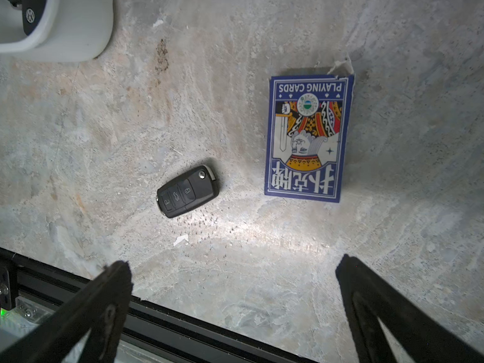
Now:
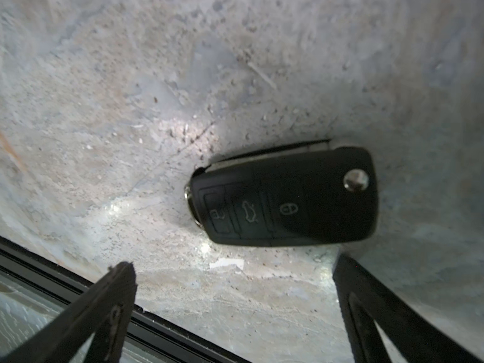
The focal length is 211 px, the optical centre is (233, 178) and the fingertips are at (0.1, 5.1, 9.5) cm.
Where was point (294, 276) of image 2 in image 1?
[210, 236]
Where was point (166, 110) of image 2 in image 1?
[149, 170]
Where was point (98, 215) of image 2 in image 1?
[119, 230]
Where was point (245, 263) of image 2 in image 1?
[188, 236]
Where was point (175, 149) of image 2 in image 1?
[153, 185]
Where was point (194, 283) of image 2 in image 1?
[167, 261]
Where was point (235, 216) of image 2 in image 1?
[172, 199]
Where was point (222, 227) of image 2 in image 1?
[169, 207]
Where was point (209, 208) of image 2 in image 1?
[163, 199]
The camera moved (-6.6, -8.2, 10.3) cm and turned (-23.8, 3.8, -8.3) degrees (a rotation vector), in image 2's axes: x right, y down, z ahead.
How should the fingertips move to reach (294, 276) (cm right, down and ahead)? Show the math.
Same point in image 1: (210, 236)
Lens distortion: small
Without the rotation = (210, 236) rotated by (23.8, -3.8, 8.3) degrees = (195, 142)
Disparity in y = 142 - 276 = -134 px
Pixels from centre = 142 - 178 = -36 px
Depth = (focal length * move down - pixels from centre * move ahead) / disparity = (211 * (-8.2) - (-36) * 10.3) / (-134) = (-1730.2 - (-370.8)) / (-134) = -1359.4 / (-134) = 10.1 cm
Right of the camera ~ 2.9 cm
Down from the camera ~ 4.4 cm
Offset = (right, down, depth) - fingertips = (2.9, 4.4, 10.1) - (0.1, 5.1, 9.5) = (2.8, -0.7, 0.6) cm
Between the fingers? maybe
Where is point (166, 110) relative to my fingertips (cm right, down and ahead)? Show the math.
Same point in image 1: (149, 170)
Lens distortion: small, but non-square pixels can throw off triangulation
Depth ~ 8.7 cm
Right of the camera ~ -2.8 cm
Down from the camera ~ -2.6 cm
Offset = (right, down, depth) - fingertips = (-2.8, -2.6, 8.7) - (0.1, 5.1, 9.5) = (-2.9, -7.7, -0.8) cm
Between the fingers? no
